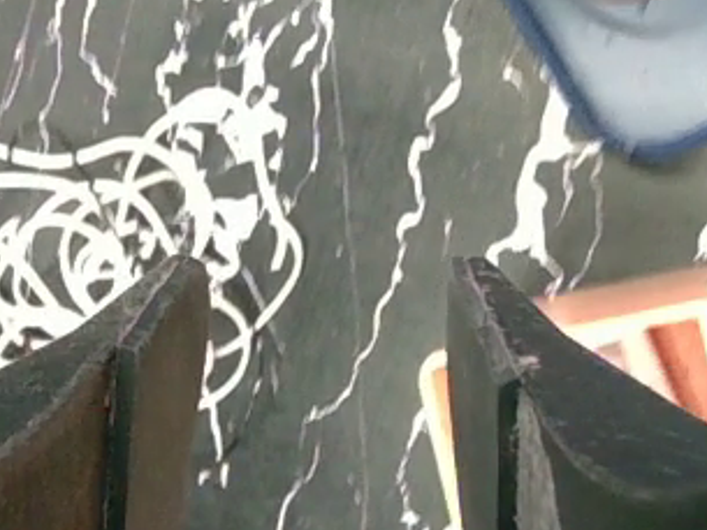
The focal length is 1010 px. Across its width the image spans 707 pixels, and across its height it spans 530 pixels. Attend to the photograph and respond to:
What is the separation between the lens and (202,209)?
341 mm

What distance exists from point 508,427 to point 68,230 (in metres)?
0.296

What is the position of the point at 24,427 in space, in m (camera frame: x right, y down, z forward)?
(-0.027, 0.013, 0.085)

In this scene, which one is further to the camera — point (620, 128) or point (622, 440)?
point (620, 128)

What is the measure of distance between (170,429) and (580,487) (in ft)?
0.227

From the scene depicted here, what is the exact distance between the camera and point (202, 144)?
0.339 metres

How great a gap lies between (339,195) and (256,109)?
1.60 inches

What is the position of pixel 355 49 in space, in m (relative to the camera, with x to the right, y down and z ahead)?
(0.001, -0.069, 0.317)

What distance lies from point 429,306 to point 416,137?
0.053 meters

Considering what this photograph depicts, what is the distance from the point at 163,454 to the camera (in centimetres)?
12.0

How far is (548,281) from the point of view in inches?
11.93

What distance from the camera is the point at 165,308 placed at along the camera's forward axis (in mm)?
121

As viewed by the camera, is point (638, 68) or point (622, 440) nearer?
point (622, 440)

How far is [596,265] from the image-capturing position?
0.297 m

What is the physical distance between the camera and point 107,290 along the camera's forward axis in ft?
1.171

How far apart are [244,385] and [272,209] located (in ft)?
0.196

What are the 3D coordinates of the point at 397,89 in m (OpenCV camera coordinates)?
(0.014, -0.056, 0.314)

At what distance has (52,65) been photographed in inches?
14.06

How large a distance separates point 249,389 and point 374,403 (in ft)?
0.144

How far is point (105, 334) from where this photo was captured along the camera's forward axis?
0.111 metres
